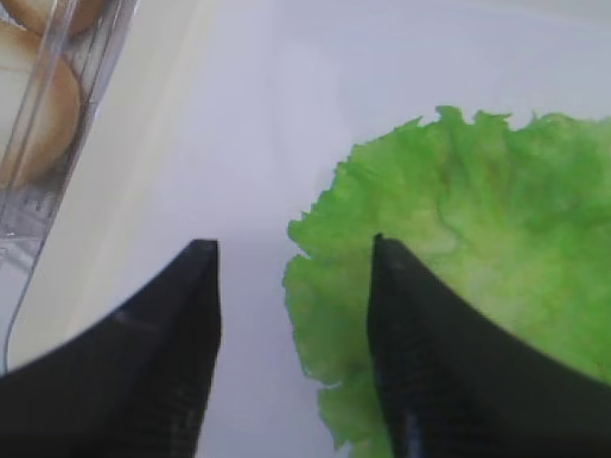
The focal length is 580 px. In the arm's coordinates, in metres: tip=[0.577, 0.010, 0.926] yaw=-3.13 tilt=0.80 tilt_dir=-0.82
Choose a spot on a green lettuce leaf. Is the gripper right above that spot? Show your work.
Green lettuce leaf: at (543, 220)
Where the gripper would land: (442, 305)
Offset right in the image ≈ 0.036 m
Offset up in the image ≈ 0.026 m
Image right, in the arm's axes = (cos(yaw), sin(yaw)) = (cos(-3.13), sin(-3.13)) = (-1.000, -0.012)
Image up, in the arm's axes = (-sin(yaw), cos(yaw)) = (0.012, -1.000)
Move = offset right × image right + offset up × image up = 0.036 × (-1.000, -0.012) + 0.026 × (0.012, -1.000) = (-0.036, -0.026) m
Target = tip + move = (0.577, 0.010) + (-0.036, -0.026) = (0.541, -0.016) m
Length of the move = √((-0.036)² + (-0.026)²) = 0.044 m
Lined up (within 0.02 m)? 0.044 ≥ 0.02, so no
